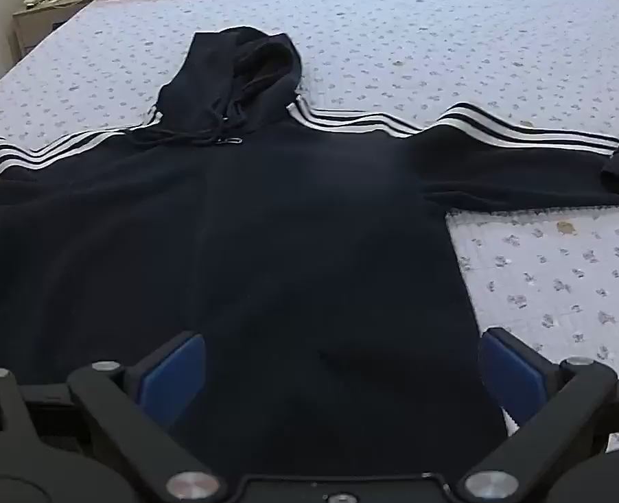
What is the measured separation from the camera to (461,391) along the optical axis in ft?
1.126

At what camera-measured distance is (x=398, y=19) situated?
98.8 cm

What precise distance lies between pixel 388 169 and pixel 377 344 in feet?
0.752

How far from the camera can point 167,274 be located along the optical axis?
1.454ft

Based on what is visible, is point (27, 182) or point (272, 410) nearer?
point (272, 410)

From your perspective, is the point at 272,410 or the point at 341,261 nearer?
the point at 272,410

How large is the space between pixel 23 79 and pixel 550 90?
97.0 cm

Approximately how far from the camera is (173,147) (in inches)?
23.61

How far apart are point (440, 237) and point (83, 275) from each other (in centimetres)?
33.1

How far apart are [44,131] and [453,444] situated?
68.8 centimetres

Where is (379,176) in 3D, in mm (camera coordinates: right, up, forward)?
(73, 78, 526)

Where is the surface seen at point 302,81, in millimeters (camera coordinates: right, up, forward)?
(-13, 257, 745)

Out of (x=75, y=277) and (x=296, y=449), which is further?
(x=75, y=277)

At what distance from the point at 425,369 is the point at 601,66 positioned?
0.781m

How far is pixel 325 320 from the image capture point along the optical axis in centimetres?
39.7

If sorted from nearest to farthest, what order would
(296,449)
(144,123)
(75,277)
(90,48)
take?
(296,449) → (75,277) → (144,123) → (90,48)

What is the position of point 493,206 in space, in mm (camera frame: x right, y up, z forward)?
(186, 44, 495)

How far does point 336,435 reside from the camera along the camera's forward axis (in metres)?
0.329

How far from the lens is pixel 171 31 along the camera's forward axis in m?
0.982

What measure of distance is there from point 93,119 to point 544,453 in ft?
2.519

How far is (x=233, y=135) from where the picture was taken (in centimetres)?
61.2

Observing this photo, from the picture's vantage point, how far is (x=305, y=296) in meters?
0.416

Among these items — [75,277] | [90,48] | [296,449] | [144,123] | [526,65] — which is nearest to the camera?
[296,449]
